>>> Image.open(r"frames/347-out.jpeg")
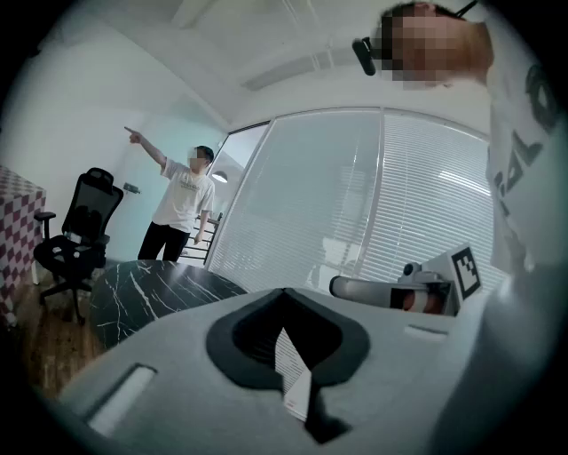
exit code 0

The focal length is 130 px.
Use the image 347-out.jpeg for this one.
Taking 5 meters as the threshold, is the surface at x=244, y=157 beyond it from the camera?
No.
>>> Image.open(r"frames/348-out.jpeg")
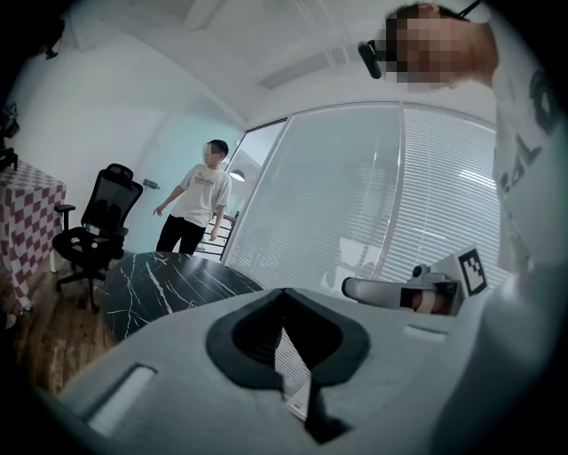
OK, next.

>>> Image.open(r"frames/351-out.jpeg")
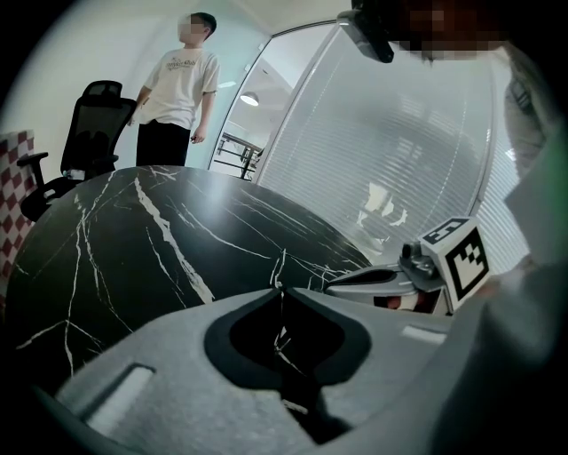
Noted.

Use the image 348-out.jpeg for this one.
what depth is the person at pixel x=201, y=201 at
1.129 meters.
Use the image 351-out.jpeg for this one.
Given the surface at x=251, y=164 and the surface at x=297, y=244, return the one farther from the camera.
The surface at x=251, y=164.
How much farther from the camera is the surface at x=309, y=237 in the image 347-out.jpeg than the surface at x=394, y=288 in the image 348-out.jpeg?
0.689 meters.
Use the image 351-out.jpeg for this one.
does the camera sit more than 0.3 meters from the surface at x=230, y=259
No.
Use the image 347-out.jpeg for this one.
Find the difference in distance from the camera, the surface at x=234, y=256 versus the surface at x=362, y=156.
0.242 meters.
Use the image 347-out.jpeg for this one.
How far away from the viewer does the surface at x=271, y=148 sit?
1.198 meters.
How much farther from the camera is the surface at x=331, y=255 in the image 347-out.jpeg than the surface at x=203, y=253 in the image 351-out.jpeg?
0.554 meters.
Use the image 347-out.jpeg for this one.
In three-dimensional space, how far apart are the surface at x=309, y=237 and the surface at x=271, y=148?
0.963 meters.
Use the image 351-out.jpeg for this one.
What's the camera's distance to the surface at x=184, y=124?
0.630 meters.
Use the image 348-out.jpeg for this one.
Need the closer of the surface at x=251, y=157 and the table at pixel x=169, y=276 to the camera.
The table at pixel x=169, y=276.
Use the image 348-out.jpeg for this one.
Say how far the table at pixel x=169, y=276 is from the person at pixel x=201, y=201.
0.838 meters.
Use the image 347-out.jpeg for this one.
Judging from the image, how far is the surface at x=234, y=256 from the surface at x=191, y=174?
0.867 meters.
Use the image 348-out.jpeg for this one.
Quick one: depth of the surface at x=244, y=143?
2.026 meters.
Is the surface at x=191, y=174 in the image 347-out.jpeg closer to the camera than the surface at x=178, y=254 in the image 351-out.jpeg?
No.
